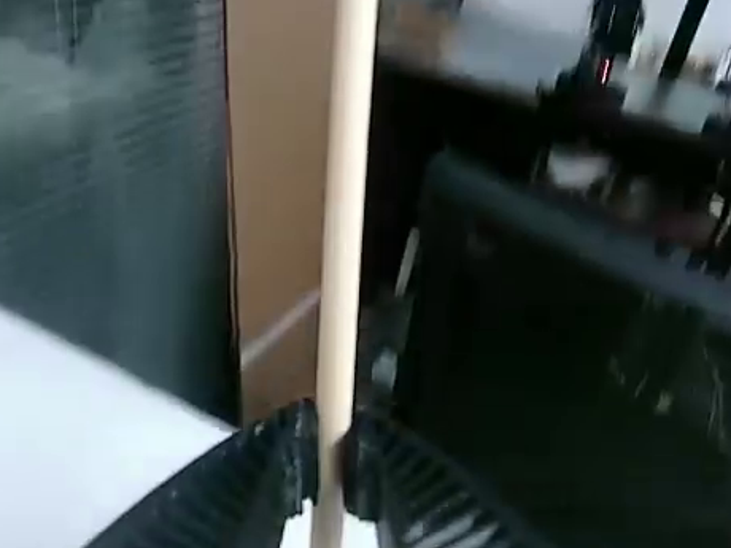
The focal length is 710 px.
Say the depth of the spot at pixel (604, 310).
55.0 cm
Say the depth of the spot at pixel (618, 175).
125.5 cm
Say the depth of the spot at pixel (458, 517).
10.1 cm
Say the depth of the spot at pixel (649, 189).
124.5 cm
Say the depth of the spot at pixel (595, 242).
51.0 cm
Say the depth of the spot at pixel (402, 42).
154.6 cm
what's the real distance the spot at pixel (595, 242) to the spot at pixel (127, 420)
35.3 cm
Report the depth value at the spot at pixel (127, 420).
50.2 cm
